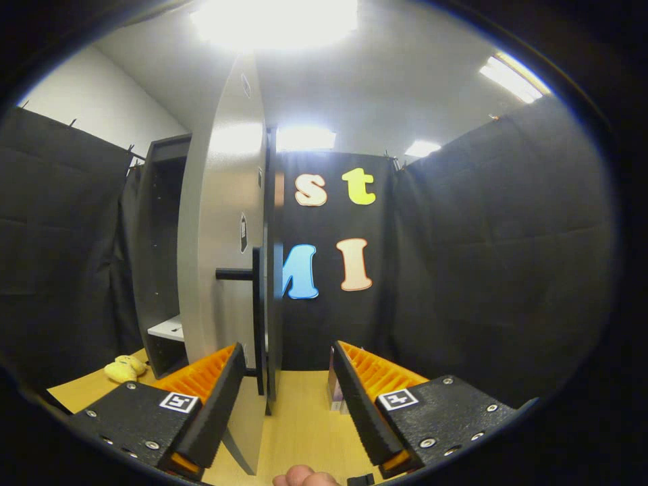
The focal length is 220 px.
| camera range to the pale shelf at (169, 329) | 0.46 m |
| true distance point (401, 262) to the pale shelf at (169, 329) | 1.08 m |
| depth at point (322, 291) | 1.06 m |
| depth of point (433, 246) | 0.99 m |
